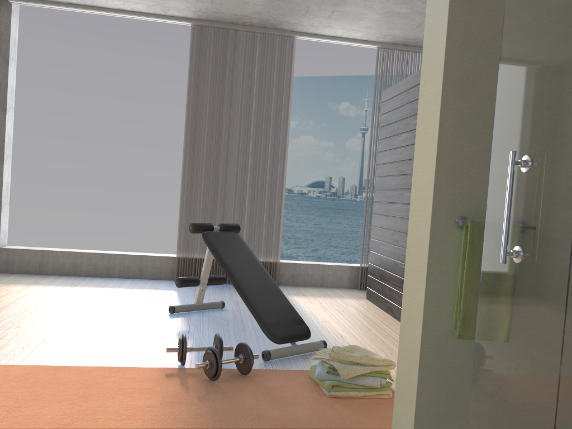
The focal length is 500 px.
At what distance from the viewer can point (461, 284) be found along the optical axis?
1.78 metres

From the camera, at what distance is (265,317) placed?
3191mm

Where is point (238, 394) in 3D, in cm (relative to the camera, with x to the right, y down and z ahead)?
(-24, 90, 247)

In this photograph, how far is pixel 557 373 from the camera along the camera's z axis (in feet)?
3.76

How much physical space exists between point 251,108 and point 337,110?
3087cm

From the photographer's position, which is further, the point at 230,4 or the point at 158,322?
the point at 230,4

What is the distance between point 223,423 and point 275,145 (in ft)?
11.9

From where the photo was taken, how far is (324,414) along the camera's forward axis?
2.30 metres

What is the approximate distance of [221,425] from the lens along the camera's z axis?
2.12 meters

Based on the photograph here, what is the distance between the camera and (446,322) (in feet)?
5.95

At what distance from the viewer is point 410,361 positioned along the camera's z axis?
1877 millimetres

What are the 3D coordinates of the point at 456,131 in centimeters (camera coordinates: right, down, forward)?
(61, -30, 179)

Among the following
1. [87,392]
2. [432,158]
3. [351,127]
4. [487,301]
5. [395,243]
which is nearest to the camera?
[487,301]

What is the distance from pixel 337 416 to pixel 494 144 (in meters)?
1.46

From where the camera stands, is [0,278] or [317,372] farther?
[0,278]

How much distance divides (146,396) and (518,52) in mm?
2103

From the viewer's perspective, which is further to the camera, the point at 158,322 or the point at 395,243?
the point at 395,243

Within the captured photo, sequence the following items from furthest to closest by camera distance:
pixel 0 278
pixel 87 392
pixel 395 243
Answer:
1. pixel 0 278
2. pixel 395 243
3. pixel 87 392

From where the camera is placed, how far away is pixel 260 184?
5.38m

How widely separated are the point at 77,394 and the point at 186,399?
511 mm

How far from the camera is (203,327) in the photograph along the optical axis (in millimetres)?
3622

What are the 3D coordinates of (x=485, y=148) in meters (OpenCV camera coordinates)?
(0.73, -0.24, 1.81)

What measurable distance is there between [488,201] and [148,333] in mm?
2587
